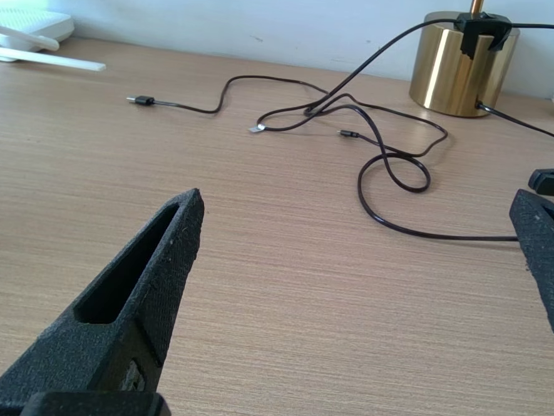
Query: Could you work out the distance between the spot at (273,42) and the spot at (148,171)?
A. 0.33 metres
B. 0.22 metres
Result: A.
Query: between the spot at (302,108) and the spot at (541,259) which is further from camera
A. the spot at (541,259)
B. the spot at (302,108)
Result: B.
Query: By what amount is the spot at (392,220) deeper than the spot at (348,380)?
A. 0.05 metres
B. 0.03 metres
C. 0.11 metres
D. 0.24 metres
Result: C.
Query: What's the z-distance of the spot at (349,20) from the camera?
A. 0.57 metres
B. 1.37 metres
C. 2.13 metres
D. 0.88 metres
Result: A.
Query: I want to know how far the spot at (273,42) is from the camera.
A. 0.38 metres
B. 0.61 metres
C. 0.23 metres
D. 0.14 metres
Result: B.
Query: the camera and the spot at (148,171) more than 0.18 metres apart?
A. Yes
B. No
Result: A.
